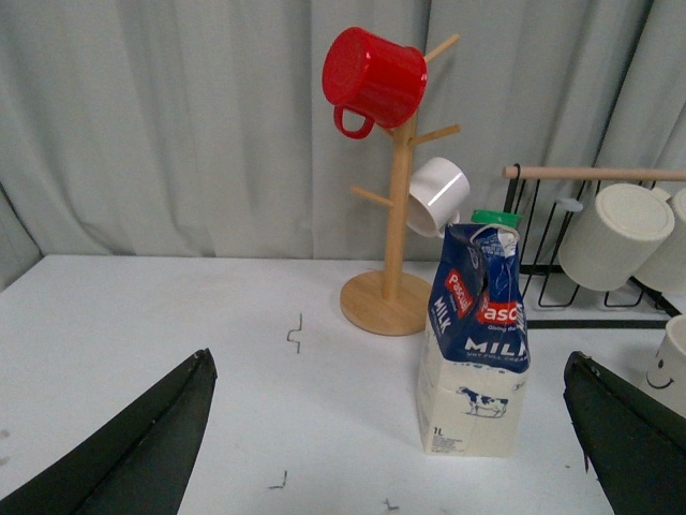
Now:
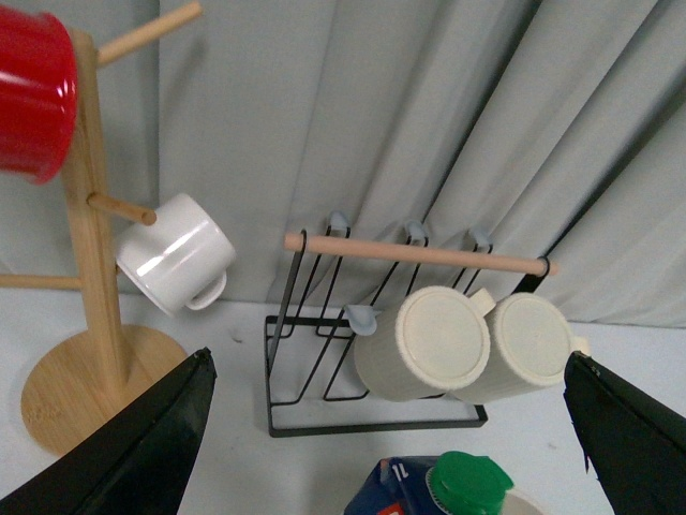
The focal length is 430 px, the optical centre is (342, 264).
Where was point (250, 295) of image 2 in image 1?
hidden
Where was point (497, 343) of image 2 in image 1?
[680, 215]
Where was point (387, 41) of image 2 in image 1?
[555, 38]
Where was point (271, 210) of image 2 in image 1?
[483, 169]
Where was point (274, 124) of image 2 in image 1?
[488, 104]
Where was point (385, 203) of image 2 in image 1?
[563, 153]
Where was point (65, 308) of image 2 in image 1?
[342, 266]
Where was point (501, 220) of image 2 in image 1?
[660, 155]
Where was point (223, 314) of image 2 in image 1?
hidden
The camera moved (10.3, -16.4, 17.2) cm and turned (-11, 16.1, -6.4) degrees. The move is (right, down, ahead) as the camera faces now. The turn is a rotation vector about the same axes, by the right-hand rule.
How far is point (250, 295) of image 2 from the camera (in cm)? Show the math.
In image 1: hidden, so can't triangulate
Depth ≈ 45.7 cm
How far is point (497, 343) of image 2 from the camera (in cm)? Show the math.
In image 1: (680, 215)
Lens distortion: small
With the camera's turn undone = (680, 215) rotated by (11, -16.1, 6.4) degrees = (530, 170)
Shift in y = 170 − 343 = -173 px
Pixels from centre = 170 − 264 = -94 px
Depth = (focal length × move down − pixels from centre × move ahead) ÷ shift = (430 × (-16.4) − (-94) × 17.2) ÷ (-173) = (-7052 − (-1616.8)) ÷ (-173) = -5435.2 ÷ (-173) = 31.4 cm
